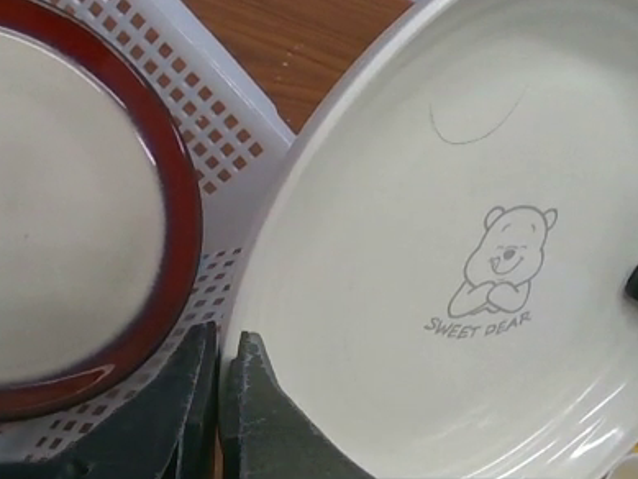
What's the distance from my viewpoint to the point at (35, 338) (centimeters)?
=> 26.0 cm.
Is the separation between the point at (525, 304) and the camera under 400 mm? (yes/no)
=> Yes.
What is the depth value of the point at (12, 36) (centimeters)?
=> 29.6 cm.
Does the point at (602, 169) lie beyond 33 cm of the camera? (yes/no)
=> No.
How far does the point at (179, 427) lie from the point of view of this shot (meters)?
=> 0.088 m.
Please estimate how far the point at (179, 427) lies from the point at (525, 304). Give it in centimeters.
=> 14.5 cm.
